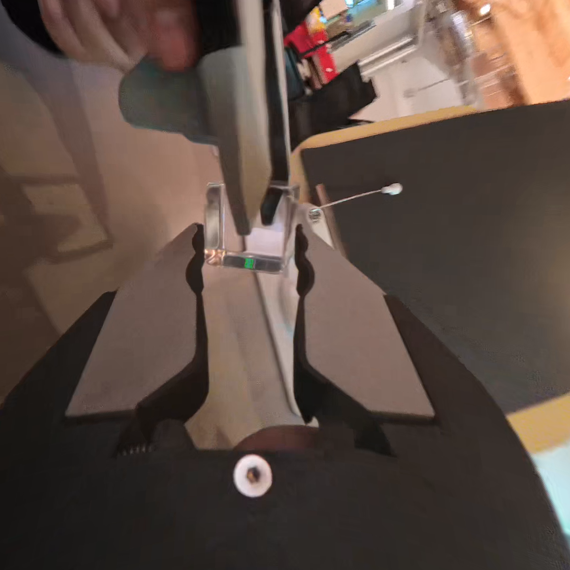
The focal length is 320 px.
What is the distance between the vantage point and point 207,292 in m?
0.259

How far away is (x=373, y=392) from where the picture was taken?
0.233 feet

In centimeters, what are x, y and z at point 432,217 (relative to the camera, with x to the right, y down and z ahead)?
(13.9, -6.7, 31.6)

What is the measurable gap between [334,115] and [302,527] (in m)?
2.182

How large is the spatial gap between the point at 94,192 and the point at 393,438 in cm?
18.7

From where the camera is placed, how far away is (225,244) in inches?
5.20

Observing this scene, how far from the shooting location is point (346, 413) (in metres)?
0.069

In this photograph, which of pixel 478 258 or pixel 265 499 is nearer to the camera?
pixel 265 499

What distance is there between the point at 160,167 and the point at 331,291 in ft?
0.660

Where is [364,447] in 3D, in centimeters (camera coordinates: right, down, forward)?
(1.6, 3.3, 7.1)

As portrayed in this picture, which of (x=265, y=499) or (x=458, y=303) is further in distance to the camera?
(x=458, y=303)

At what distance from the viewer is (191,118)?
111 millimetres

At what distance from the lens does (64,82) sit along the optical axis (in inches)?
6.45

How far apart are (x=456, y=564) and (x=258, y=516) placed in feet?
0.086

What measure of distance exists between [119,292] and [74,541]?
0.192ft

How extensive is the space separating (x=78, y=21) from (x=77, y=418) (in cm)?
15.4

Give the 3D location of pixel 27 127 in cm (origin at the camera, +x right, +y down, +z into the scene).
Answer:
(-12.8, -7.8, 13.8)

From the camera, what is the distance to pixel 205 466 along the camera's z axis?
0.053 m

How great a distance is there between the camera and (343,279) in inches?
3.99

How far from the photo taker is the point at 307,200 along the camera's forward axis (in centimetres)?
29.1
